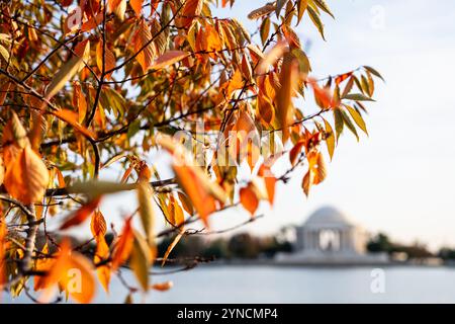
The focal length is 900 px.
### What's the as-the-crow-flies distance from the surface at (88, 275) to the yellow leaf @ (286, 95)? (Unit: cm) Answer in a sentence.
It's about 30.5cm.

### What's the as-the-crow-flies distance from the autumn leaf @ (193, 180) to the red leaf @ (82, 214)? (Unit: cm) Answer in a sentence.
It's about 13.3cm.

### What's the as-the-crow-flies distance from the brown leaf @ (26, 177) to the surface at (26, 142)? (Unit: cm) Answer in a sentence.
It's about 4.3cm.

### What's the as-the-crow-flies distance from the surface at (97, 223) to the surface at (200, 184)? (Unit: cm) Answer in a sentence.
It's about 59.1cm.

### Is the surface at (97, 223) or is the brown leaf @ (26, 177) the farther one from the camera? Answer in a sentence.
I'd go with the surface at (97, 223).

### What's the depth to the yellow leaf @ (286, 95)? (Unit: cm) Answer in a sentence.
It's roughly 103.8cm from the lens.

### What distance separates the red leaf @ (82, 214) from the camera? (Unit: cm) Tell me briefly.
Somewhere near 97.9cm.

